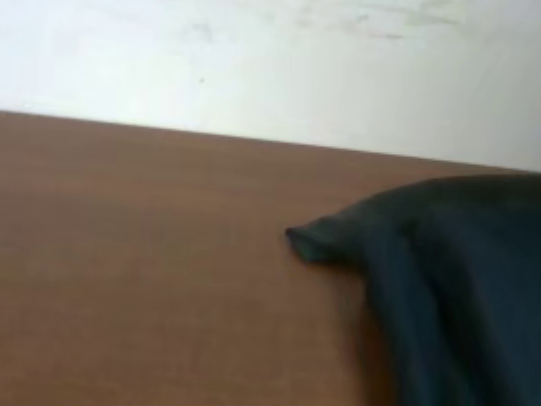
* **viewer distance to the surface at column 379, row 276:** 40.8 centimeters
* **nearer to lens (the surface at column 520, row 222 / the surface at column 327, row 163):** The surface at column 520, row 222
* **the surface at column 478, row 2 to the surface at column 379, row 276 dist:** 29.8 centimeters
